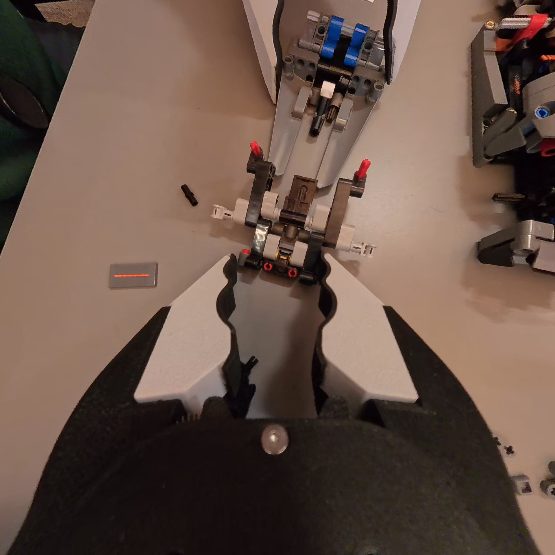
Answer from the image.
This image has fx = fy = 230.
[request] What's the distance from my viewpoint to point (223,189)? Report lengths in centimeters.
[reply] It's roughly 16.7 centimeters from the lens.
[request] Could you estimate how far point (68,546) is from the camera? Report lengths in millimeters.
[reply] Somewhere near 36 millimeters.
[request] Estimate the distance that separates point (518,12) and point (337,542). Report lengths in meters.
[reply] 0.286 meters or so.
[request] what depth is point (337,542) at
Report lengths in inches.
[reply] Depth: 1.5 inches.
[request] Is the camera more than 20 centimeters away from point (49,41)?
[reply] yes
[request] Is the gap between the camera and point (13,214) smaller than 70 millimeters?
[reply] no
